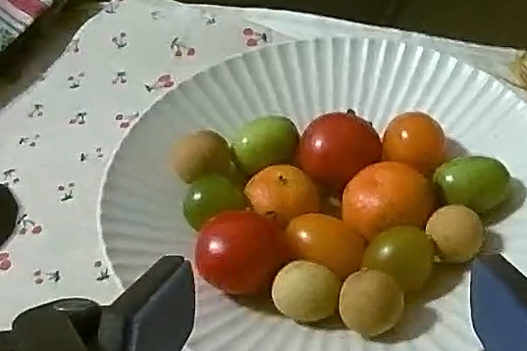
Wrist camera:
Q1. how far apart the white ribbed plate @ (378, 77) and the beige fruit @ (373, 299)
A1. 5.8 in.

Q2. open gripper how much for the big orange @ (389, 193)?
A2. 1.6 in.

Q3. Estimate the beige fruit @ (373, 299)'s real width, not how big it looks in the image.
A3. 1.0 in.

